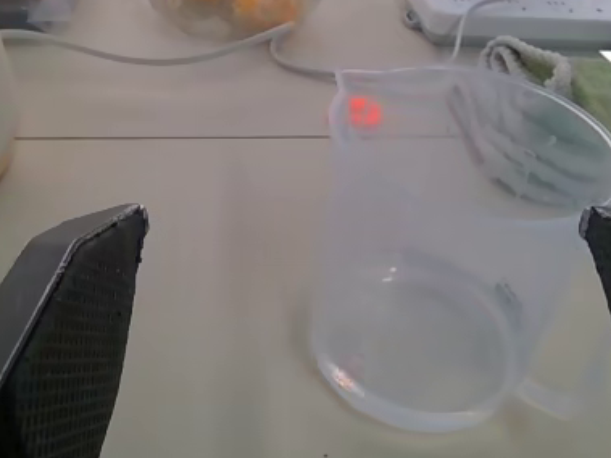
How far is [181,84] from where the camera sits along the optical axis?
40.7 centimetres

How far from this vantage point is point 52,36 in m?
0.42

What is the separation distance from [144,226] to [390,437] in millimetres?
170

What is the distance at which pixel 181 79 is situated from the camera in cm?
41.2

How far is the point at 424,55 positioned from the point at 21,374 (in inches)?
18.38

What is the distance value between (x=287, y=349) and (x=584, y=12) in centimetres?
43.9

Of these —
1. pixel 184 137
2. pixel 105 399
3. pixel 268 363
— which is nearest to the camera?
pixel 105 399

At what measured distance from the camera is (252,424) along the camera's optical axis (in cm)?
23.6

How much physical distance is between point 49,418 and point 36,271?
0.02m

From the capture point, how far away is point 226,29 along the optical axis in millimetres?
454

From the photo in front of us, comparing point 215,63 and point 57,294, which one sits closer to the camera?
point 57,294

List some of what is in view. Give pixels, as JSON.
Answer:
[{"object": "clear beaker", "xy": [455, 255]}]

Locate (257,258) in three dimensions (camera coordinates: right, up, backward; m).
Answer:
(-0.023, -0.014, -0.298)

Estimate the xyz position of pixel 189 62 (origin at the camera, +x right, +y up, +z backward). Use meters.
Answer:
(-0.080, 0.115, -0.427)

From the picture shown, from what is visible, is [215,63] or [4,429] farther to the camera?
[215,63]

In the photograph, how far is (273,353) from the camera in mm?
261

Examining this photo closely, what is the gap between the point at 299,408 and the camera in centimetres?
24.4

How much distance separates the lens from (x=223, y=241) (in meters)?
0.30
